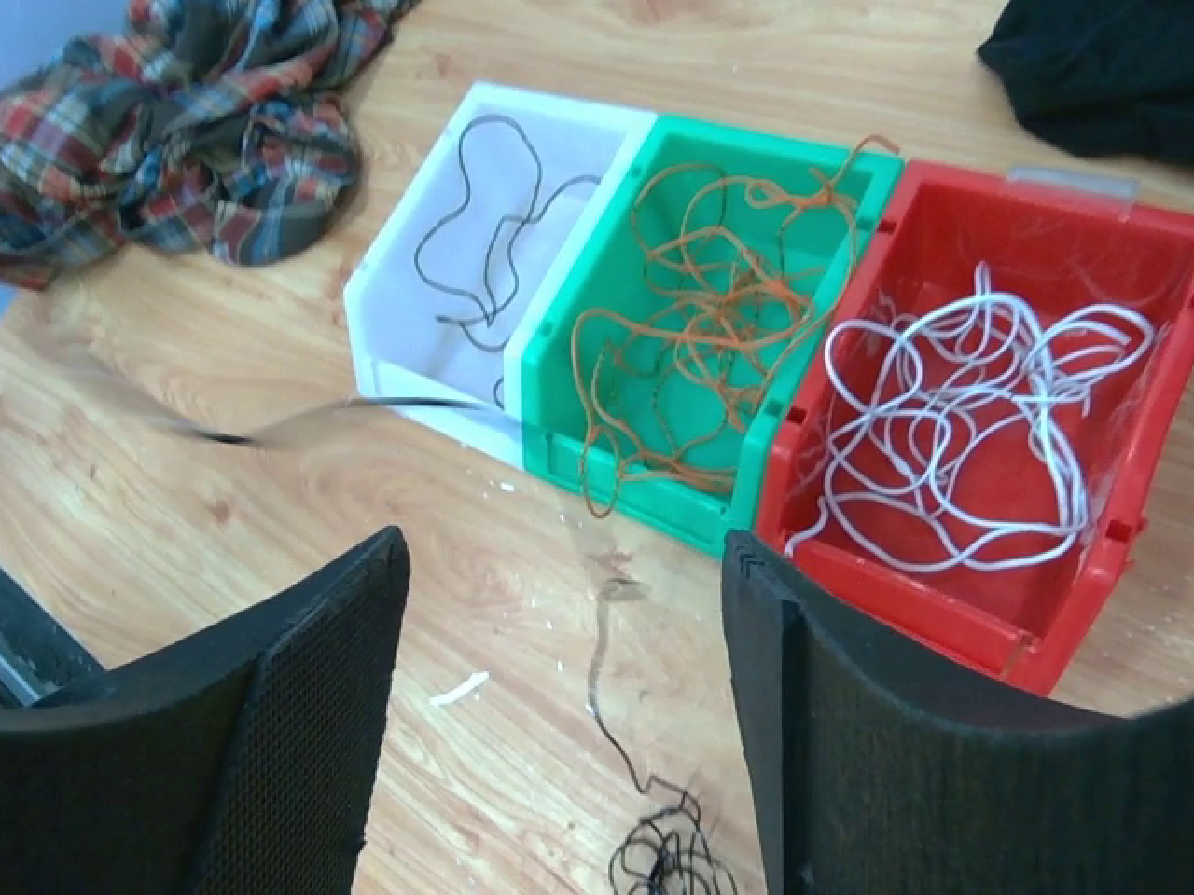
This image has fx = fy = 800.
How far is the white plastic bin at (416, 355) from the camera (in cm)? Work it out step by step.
Actual size ≈ 18.5 cm
Edges: (416, 421), (541, 93)
Size in the image = √((541 − 416)² + (421 − 93)²) = 351 px
Depth = focal length × actual size ÷ size in the image = 800 × 18.5 ÷ 351 = 42.2 cm
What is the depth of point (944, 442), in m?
0.340
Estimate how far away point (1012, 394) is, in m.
0.306
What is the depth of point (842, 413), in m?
0.325
